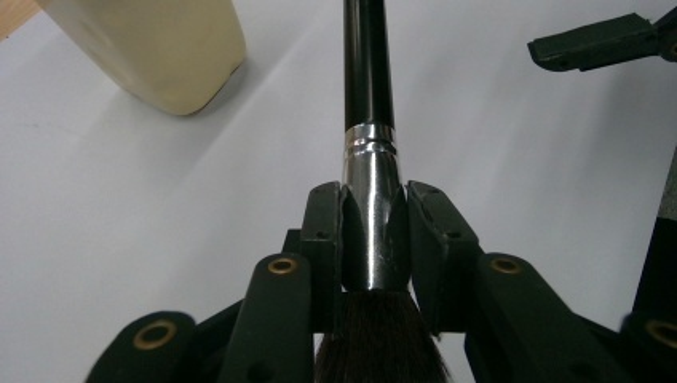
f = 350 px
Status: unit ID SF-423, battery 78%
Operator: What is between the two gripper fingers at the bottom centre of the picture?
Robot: It is a brush with dark bristles and a shiny metal ferrule.
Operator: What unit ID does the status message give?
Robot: The status message gives the unit ID as SF-423.
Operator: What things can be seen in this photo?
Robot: A brush with a black handle and silver ferrule, black gripper fingers, a cream-coloured object, another dark jointed part and a white surface are in view.
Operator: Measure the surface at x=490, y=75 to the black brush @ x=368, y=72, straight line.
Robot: about 7.6 inches
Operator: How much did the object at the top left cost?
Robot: The photo can't show what it cost, so I can't tell.
